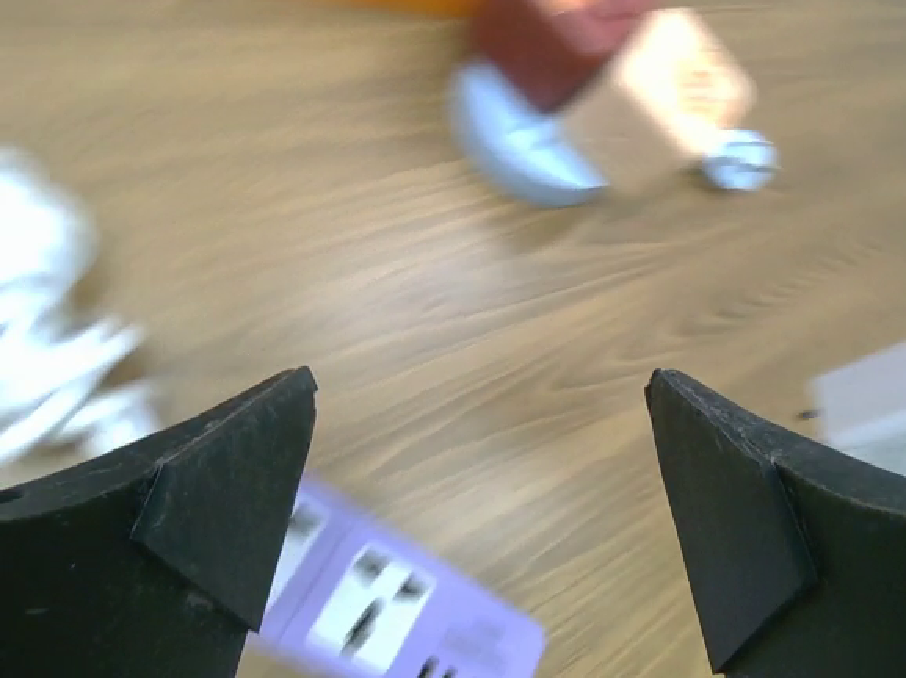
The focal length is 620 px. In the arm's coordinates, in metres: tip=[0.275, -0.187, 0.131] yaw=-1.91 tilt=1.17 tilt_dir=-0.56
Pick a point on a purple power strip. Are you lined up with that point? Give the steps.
Purple power strip: at (364, 606)
Going straight down, the gripper lands at: (356, 412)
Gap right in the picture ≈ -0.003 m
Gap up in the picture ≈ -0.069 m
Picture right, in the arm's axes = (cos(yaw), sin(yaw)) = (cos(-1.91), sin(-1.91)) = (-0.333, -0.943)
Picture up, in the arm's axes = (-sin(yaw), cos(yaw)) = (0.943, -0.333)
Move = gap right · picture right + gap up · picture up = -0.003 · (-0.333, -0.943) + (-0.069) · (0.943, -0.333) = (-0.064, 0.026) m
Target = tip + move = (0.275, -0.187) + (-0.064, 0.026) = (0.211, -0.161) m
Distance to move = √((-0.064)² + 0.026²) = 0.069 m
Lined up (within 0.02 m)? 0.069 ≥ 0.02, so no
